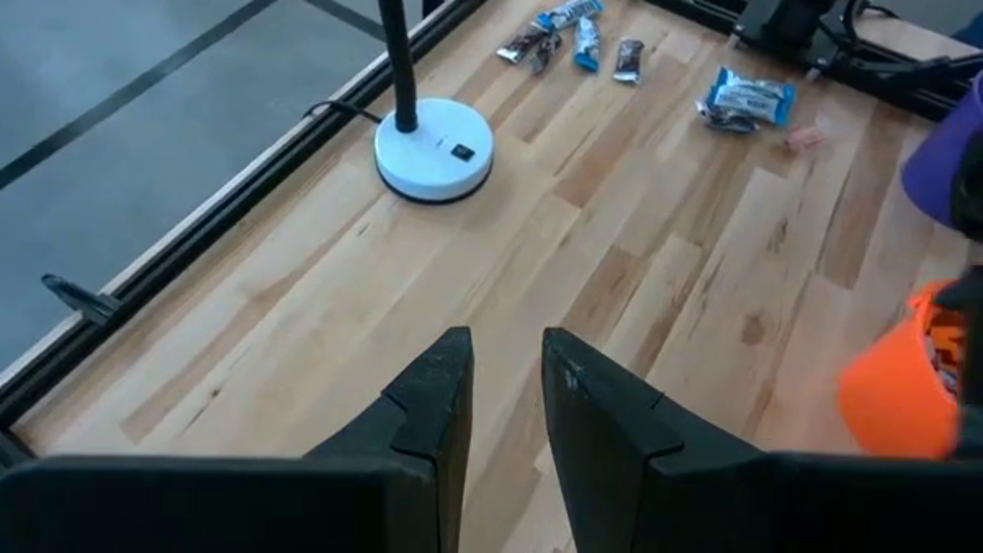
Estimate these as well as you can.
With respect to the fingers, the bright orange round basket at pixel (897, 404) is located on the right.
The forward distance from the fingertips along the approach axis to the bright orange round basket is 238mm.
